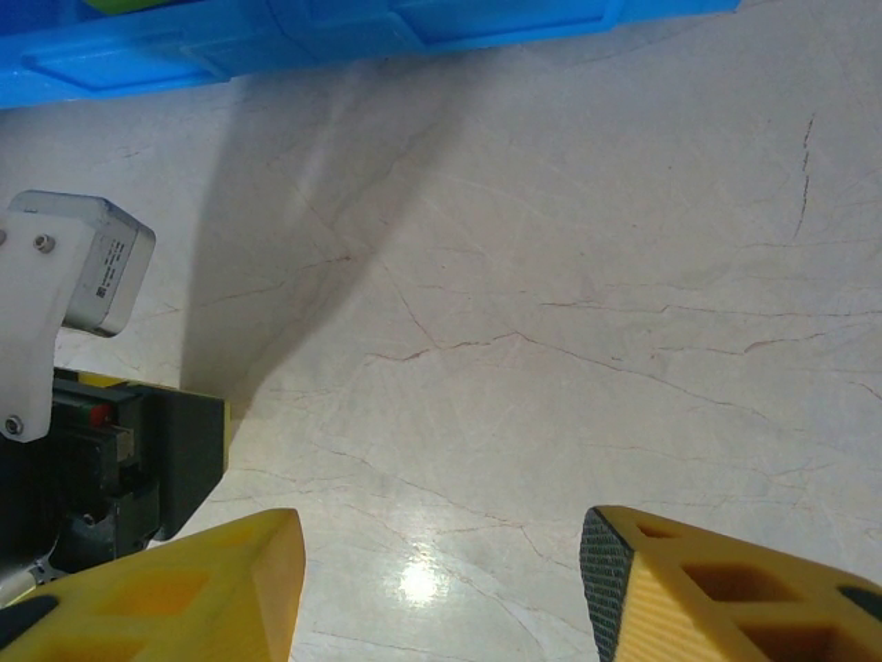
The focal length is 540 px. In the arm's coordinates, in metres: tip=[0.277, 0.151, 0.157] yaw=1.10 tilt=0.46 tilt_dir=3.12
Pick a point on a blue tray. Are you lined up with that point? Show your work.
Blue tray: pixel (62, 48)
Going straight down, the gripper lands at: (512, 396)
Error right in the picture ~ -0.166 m
Error up in the picture ~ 0.142 m
Picture right, in the arm's axes = (cos(yaw), sin(yaw)) = (cos(1.10), sin(1.10)) = (0.454, 0.891)
Picture up, in the arm's axes = (-sin(yaw), cos(yaw)) = (-0.891, 0.454)
Move = error right * picture right + error up * picture up = -0.166 * (0.454, 0.891) + 0.142 * (-0.891, 0.454) = (-0.202, -0.083) m
Goal = tip + move = (0.277, 0.151) + (-0.202, -0.083) = (0.075, 0.068) m
Length of the move = sqrt((-0.202)**2 + (-0.083)**2) = 0.218 m
Lined up (within 0.02 m)? 0.218 >= 0.02, so no
